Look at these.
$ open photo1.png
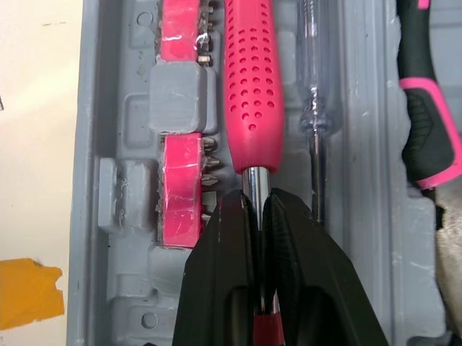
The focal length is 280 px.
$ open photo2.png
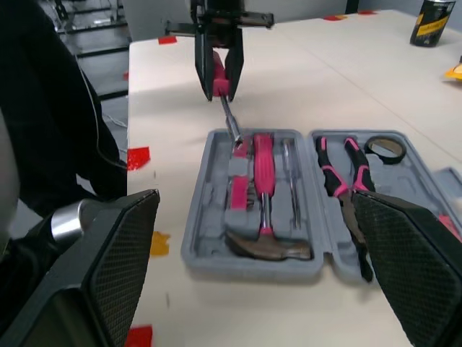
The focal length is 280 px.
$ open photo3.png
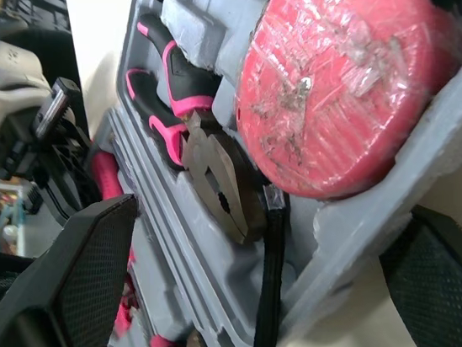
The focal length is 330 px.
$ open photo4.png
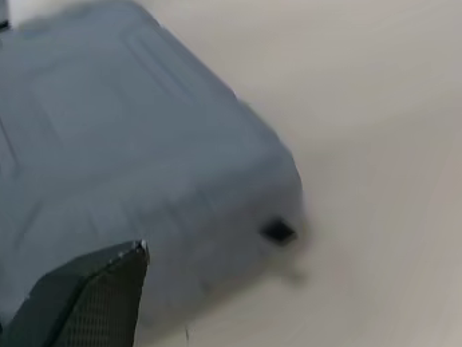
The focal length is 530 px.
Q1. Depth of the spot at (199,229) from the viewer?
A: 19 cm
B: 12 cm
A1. A

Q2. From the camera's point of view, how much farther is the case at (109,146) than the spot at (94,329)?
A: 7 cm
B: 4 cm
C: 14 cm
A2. C

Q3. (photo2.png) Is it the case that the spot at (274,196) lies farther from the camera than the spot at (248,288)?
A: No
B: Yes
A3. B

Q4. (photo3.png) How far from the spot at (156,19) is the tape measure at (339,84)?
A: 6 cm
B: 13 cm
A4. B

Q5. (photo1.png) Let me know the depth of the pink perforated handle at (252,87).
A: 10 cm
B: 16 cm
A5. A

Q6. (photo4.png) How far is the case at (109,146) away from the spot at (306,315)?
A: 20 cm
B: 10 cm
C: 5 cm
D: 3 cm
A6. B

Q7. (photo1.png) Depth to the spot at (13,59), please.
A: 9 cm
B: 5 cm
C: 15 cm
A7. C

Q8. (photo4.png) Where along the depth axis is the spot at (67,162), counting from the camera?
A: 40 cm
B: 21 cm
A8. B

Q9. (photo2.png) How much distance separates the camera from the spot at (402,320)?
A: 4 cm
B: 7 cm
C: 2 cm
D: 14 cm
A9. B

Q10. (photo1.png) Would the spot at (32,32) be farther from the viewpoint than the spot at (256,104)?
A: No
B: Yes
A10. B

